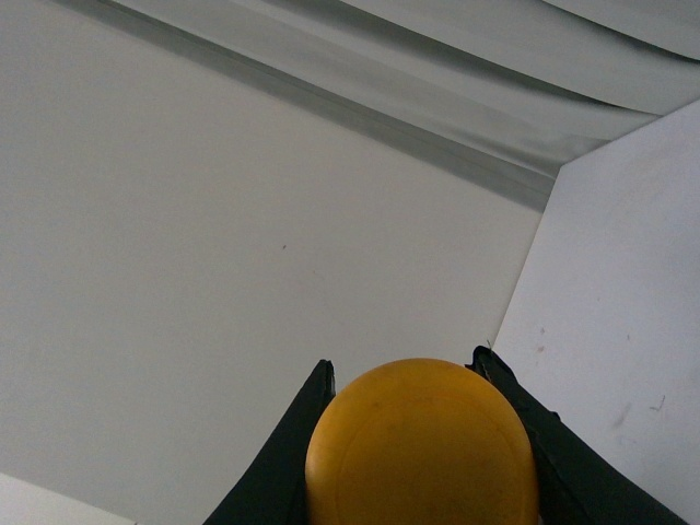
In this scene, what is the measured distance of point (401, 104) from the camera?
741 mm

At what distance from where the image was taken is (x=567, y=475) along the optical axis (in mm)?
64

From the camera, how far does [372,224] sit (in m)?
0.821

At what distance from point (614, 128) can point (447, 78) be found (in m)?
0.252

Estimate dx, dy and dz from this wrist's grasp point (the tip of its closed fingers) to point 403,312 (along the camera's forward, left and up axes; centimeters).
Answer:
(73.6, -9.2, -6.3)

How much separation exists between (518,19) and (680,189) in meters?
0.262

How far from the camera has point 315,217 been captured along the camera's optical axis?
817 mm

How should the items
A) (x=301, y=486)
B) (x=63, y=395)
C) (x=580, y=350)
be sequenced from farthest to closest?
(x=63, y=395) → (x=580, y=350) → (x=301, y=486)

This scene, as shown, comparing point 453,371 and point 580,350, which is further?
point 580,350

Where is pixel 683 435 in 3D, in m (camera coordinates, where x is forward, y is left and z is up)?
(0.371, -0.286, -0.145)

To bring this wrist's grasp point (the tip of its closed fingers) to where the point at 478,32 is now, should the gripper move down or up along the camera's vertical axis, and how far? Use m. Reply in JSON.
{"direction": "up", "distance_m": 0.288}

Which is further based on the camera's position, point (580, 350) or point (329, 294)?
point (329, 294)

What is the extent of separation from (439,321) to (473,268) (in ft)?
0.394

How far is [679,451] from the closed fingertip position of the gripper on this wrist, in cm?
40.5

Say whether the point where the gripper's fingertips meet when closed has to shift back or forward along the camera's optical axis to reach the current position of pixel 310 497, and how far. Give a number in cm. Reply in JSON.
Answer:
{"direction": "back", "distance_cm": 3.4}

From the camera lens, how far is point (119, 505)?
2.791ft

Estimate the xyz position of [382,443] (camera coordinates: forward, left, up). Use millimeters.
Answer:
(68, -5, -27)

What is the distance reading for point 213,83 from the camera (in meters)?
0.790

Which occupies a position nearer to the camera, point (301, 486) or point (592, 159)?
point (301, 486)

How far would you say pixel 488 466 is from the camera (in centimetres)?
6.7

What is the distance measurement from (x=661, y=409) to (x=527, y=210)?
1.623ft

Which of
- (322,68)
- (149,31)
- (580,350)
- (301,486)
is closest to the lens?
(301,486)

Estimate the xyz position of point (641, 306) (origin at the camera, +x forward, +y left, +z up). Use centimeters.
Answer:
(47.9, -32.3, -4.3)

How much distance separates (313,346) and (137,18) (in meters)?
0.681

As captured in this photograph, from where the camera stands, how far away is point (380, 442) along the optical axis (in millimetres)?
68

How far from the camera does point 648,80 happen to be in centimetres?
48.8

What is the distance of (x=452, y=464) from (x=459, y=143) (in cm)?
81.4
